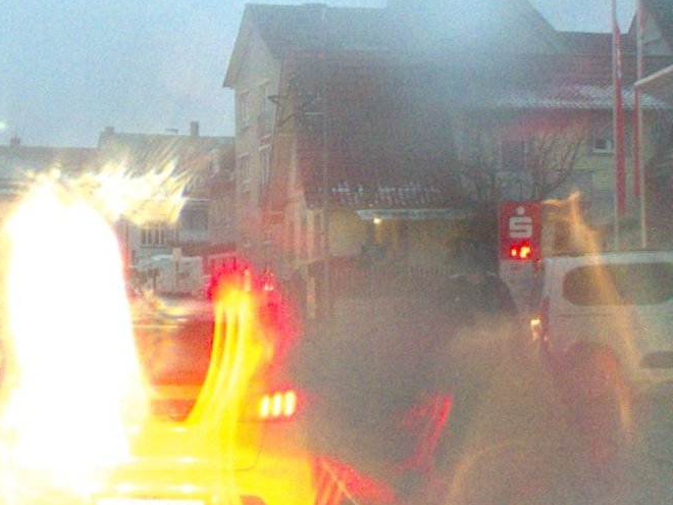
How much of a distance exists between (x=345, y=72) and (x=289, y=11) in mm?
15159

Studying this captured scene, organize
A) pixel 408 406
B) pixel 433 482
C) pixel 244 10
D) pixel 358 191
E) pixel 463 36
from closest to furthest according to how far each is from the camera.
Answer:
pixel 433 482, pixel 408 406, pixel 358 191, pixel 463 36, pixel 244 10

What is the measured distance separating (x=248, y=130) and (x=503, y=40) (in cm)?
1248

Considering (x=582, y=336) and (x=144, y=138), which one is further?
(x=582, y=336)

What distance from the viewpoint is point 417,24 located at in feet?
216

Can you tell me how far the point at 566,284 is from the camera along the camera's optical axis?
20986 millimetres

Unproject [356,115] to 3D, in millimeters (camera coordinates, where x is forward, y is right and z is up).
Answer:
(55906, 648, 4392)

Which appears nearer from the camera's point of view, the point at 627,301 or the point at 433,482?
the point at 433,482

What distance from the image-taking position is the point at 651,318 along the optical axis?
822 inches

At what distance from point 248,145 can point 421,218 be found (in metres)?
20.4

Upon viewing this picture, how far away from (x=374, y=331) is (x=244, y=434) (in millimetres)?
34222

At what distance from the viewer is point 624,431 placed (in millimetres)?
16684

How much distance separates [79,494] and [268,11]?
211 ft

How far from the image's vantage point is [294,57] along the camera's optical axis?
187 ft

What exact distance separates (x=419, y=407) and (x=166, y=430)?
12568 mm

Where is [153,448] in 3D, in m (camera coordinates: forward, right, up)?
(7.61, -0.85, -0.87)

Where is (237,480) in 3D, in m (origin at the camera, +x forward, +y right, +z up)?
(7.63, -0.46, -1.01)

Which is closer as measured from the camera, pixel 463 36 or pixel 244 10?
pixel 463 36

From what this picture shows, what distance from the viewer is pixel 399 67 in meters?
57.5

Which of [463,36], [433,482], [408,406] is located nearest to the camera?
[433,482]

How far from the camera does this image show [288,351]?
8.15 metres

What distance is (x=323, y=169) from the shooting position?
5417 centimetres

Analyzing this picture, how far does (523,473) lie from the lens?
12826mm
